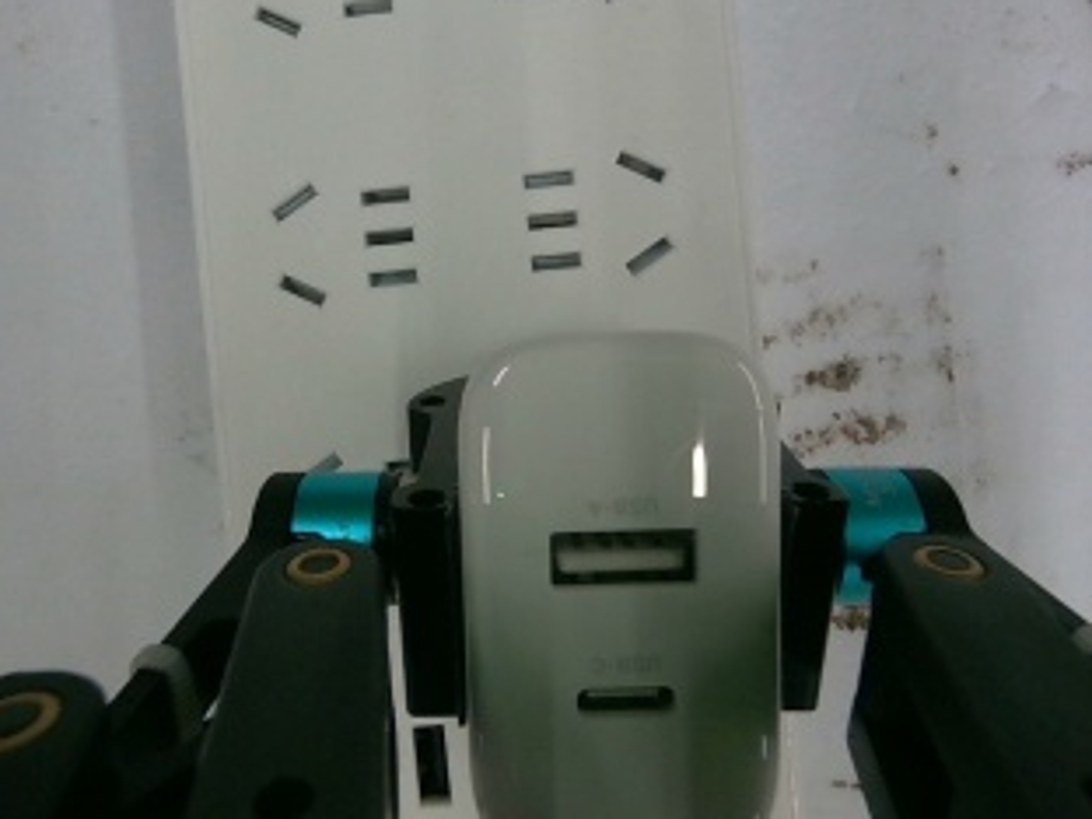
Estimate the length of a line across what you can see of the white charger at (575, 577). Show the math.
True size ≈ 3.1 cm
Edge pixels: (463, 577), (778, 577)
Apparent size = 778 - 463 = 315 px
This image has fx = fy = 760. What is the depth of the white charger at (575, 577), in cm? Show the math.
Depth = focal length × true size / apparent size = 760 × 3.1 / 315 = 7.5 cm
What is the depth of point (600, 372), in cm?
7.4
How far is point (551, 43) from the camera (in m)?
0.116
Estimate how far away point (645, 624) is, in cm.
7.5
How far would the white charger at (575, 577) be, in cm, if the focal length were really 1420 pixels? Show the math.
Depth = focal length × true size / apparent size = 1420 × 3.1 / 315 = 14.0 cm
